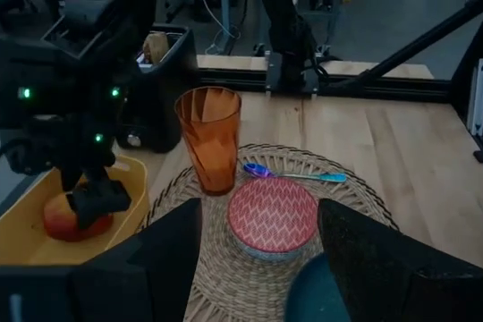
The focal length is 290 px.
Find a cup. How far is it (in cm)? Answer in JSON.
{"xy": [207, 105], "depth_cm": 43.7}
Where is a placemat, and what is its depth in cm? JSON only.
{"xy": [241, 283], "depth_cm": 37.6}
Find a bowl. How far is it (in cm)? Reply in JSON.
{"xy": [271, 215], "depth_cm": 38.3}
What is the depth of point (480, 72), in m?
0.579
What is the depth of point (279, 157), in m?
0.540
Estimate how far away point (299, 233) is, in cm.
36.3
